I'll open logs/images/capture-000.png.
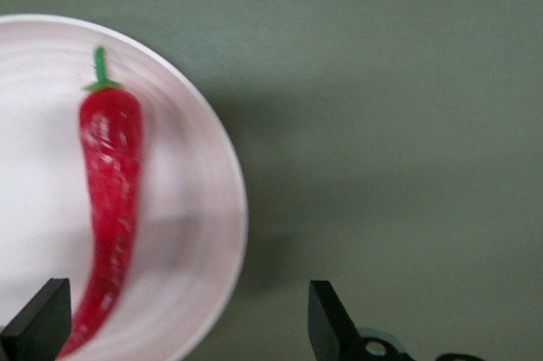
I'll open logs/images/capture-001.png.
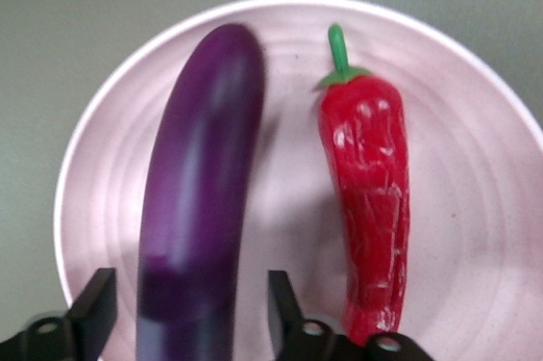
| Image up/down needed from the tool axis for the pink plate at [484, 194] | up |
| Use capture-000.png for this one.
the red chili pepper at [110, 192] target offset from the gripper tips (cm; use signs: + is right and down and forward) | (-3.9, -3.3, 2.7) |
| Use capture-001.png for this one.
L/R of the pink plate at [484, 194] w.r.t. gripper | right |
